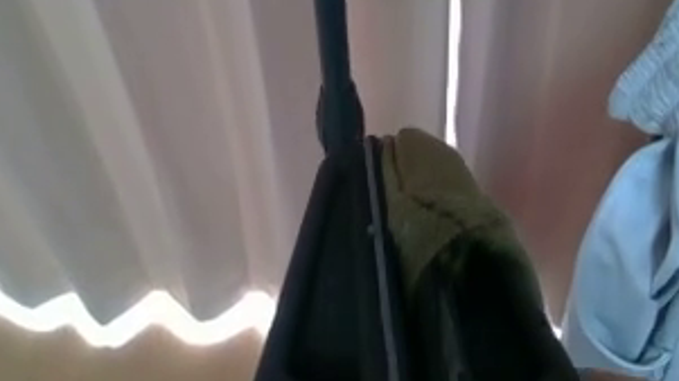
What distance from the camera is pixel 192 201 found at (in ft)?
3.278

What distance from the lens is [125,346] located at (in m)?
1.290

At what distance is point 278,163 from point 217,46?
0.190 metres

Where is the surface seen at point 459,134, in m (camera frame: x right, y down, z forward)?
(0.141, -0.068, 0.878)

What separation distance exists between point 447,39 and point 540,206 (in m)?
0.308

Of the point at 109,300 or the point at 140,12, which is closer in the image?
the point at 140,12

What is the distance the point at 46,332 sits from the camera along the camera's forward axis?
131.7cm

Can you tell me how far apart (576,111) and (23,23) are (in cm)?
61.4

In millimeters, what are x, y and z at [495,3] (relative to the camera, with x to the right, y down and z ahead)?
(153, -187, 733)

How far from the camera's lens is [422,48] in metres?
0.782

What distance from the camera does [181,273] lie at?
1139 millimetres

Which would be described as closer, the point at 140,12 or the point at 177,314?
the point at 140,12

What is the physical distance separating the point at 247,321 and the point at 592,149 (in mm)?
653

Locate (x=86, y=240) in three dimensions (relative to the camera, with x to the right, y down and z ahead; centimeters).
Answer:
(-38.0, 7.3, 109.3)

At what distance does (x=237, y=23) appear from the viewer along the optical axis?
0.762 m

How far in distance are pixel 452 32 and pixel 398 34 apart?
0.056 metres

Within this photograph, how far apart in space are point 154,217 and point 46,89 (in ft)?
0.842

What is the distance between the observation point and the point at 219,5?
0.746 meters

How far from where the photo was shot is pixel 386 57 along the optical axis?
2.603ft

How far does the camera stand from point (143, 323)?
4.293 feet
